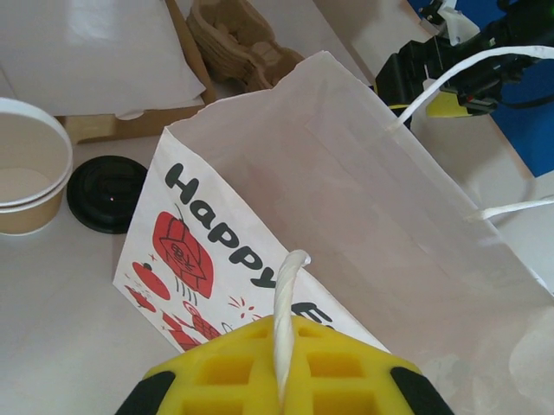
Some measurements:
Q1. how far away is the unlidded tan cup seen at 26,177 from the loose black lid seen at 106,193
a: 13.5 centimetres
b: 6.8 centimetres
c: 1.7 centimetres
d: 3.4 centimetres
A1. b

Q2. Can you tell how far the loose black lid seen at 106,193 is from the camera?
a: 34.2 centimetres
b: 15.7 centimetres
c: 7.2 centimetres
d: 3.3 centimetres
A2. a

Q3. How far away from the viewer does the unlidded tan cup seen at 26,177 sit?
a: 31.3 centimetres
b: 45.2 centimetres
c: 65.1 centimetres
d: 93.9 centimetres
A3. a

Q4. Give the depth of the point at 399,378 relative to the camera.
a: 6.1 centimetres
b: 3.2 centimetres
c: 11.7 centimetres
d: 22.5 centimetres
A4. a

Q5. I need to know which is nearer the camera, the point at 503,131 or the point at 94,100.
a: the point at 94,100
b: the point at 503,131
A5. a

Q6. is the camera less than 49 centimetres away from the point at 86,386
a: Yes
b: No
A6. a

